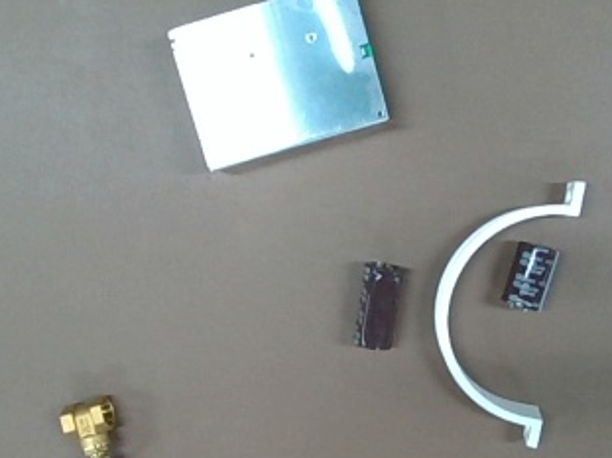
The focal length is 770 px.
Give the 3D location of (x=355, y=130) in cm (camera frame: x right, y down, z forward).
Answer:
(3.7, -7.1, 56.8)

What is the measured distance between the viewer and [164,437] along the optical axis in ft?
1.956

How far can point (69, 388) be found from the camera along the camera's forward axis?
59.8cm

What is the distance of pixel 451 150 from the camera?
565mm

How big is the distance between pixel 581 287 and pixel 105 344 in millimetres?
367

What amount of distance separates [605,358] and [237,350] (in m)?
0.283

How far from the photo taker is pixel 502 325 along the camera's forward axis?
57.1 centimetres

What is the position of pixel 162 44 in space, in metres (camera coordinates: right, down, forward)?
(-0.104, -0.133, 0.574)

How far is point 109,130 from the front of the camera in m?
0.581

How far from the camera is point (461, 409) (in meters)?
0.578

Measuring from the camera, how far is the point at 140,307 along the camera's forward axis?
59.0 centimetres

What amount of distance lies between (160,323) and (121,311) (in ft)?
0.104

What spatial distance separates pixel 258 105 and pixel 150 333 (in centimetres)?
19.5

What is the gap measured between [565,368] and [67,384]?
387mm

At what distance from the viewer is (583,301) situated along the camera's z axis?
0.565m

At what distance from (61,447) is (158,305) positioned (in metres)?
0.141

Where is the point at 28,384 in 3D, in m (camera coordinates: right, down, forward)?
(-0.218, 0.123, 0.600)

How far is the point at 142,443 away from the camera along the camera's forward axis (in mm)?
598
